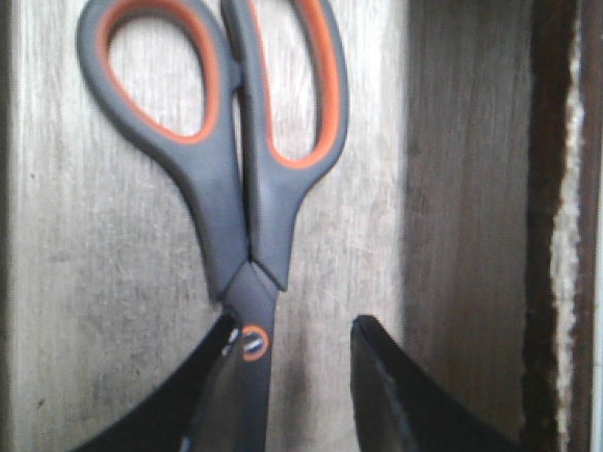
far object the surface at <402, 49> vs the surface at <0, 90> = the surface at <402, 49>
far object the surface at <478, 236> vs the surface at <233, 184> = the surface at <478, 236>
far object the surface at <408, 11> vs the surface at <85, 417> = the surface at <408, 11>
